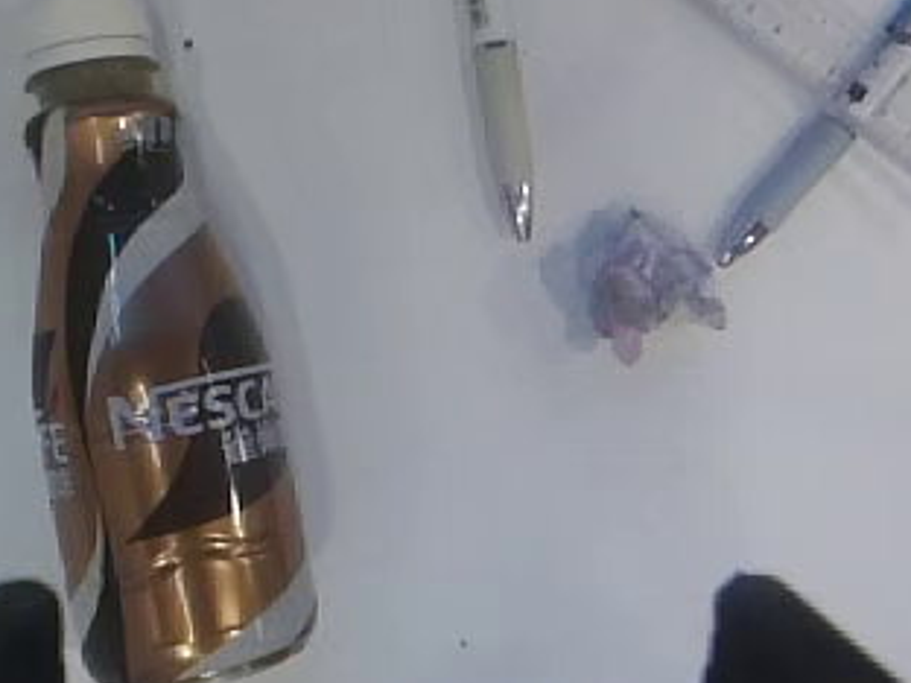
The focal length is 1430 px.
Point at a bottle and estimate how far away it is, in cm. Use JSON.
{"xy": [156, 380], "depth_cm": 32.4}
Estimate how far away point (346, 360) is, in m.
0.391
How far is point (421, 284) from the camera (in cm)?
39.6
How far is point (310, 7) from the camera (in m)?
0.390
